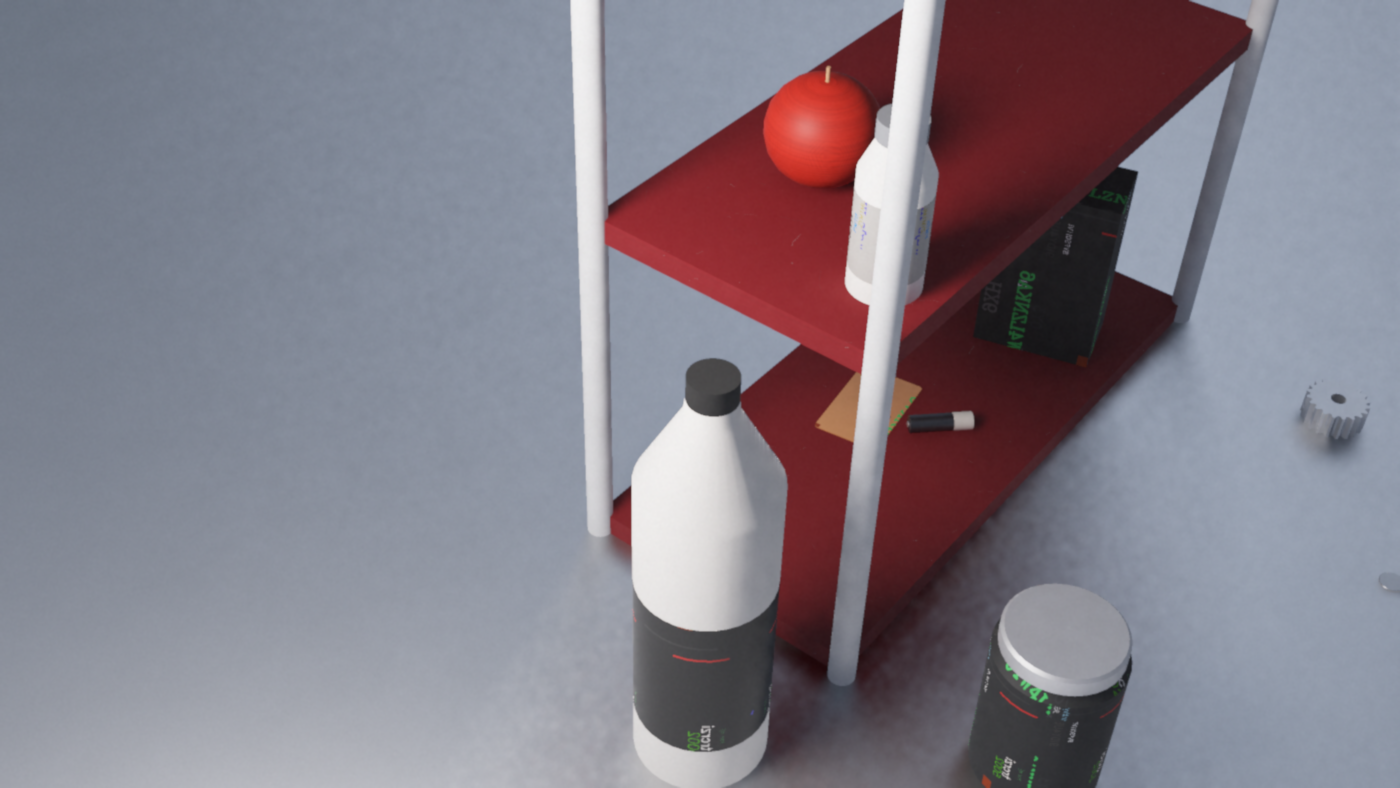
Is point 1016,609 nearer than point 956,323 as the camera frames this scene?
Yes

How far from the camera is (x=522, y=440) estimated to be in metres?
1.294

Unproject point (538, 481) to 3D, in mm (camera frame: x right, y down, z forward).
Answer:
(-123, 67, 1260)

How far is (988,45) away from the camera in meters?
1.211

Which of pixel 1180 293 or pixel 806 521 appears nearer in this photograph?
pixel 806 521

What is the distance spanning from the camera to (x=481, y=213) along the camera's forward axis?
1522 mm

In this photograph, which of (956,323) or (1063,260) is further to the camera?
(956,323)

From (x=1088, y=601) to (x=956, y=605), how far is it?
18.0 cm

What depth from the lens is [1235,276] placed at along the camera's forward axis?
4.841 feet

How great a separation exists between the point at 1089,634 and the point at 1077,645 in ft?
0.040

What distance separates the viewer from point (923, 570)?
3.860 ft

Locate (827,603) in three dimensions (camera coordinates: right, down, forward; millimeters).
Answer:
(89, 146, 1151)

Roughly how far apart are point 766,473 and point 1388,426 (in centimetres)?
66.6

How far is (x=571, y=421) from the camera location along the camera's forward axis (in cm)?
131.2

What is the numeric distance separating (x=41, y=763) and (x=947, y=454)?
0.674 meters

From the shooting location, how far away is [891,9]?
1.831 metres

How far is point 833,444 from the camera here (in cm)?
127.3
